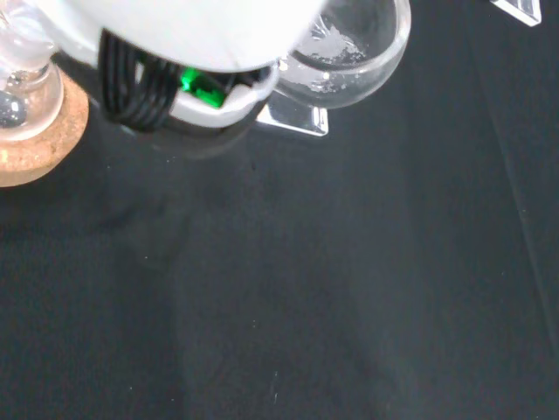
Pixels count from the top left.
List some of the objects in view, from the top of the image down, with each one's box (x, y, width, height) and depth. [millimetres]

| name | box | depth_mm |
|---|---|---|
| round cork stand | [0, 72, 89, 115] | 246 |
| clear acrylic block | [257, 92, 71, 44] | 384 |

